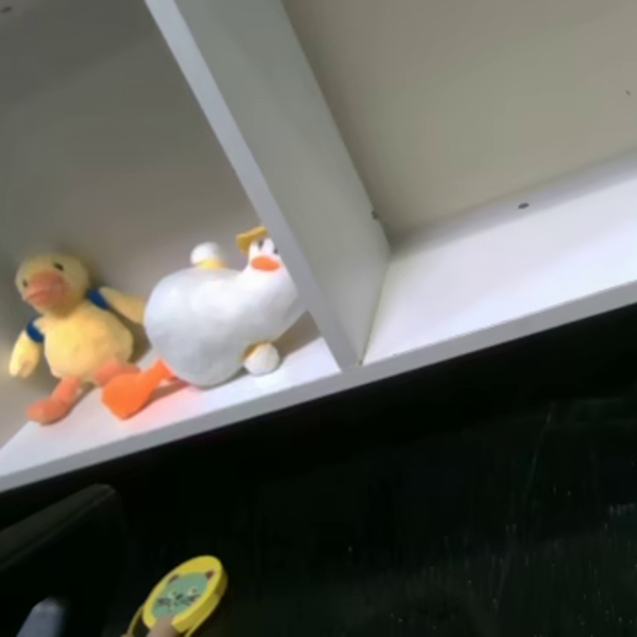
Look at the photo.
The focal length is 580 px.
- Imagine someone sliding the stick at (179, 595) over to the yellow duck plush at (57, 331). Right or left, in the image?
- Left.
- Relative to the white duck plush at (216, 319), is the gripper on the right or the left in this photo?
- Right.
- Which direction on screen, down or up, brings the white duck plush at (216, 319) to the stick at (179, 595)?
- Down.
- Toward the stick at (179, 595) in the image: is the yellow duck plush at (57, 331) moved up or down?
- Down.
